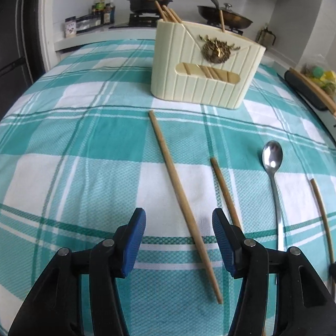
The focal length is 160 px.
1. Distance of the wooden chopstick located at <179, 191> from the lens in cm?
14.5 cm
2. Distance of the steel spoon located at <273, 165> from the lens in cm?
17.0 cm
3. Distance of the cream utensil holder located at <205, 70> from the lens in cm?
18.6 cm
4. Distance of the surface at <307, 154> from the lens in cm?
21.1 cm
5. Distance of the surface at <223, 37> from the lens in cm?
14.2 cm
6. Distance of the surface at <193, 186> from the lens in cm?
15.2 cm
7. From the camera's point of view, which is nearer: the surface at <159, 250> or the surface at <129, 151>?
The surface at <159, 250>
8. I want to know how far the wooden chopstick located at <179, 191> is from the surface at <223, 37>. I need it in cm.
19.4 cm
